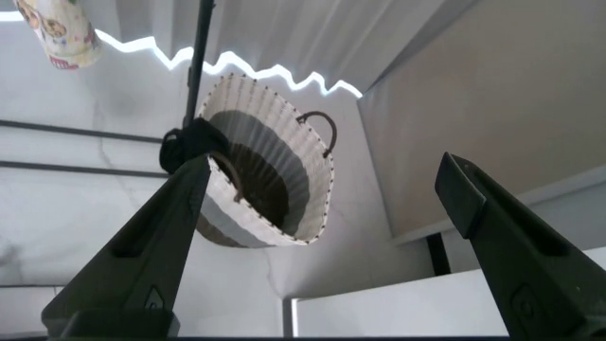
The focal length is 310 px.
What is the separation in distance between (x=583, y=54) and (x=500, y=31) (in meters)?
0.29

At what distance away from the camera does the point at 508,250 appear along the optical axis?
5.24 inches

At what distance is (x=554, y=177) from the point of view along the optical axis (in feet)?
3.01

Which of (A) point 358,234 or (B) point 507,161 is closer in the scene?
(B) point 507,161

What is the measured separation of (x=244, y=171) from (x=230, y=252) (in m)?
0.29

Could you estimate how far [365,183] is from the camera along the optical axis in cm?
147.7

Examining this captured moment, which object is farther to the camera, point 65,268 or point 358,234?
point 358,234

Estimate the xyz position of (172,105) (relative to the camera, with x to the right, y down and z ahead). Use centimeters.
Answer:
(-50.6, -25.7, 122.5)

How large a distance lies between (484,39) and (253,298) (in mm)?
1269

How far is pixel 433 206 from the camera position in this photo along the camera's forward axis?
1260mm

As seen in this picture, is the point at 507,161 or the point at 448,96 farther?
the point at 448,96

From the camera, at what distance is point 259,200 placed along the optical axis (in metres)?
1.12

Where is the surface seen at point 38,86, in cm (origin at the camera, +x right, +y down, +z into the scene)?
(-89.7, -28.6, 104.9)

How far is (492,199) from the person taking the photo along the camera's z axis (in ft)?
0.49

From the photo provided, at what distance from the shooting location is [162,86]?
4.056ft

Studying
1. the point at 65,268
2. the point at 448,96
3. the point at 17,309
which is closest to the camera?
the point at 17,309

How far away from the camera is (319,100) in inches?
61.64

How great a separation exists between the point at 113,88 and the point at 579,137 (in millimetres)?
1543

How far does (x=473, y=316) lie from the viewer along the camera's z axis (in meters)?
0.46

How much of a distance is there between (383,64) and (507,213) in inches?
61.03

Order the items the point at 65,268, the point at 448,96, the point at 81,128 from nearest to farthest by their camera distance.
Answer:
1. the point at 65,268
2. the point at 81,128
3. the point at 448,96

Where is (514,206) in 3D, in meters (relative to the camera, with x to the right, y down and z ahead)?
(0.100, 0.017, 0.143)

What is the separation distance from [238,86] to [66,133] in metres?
0.62
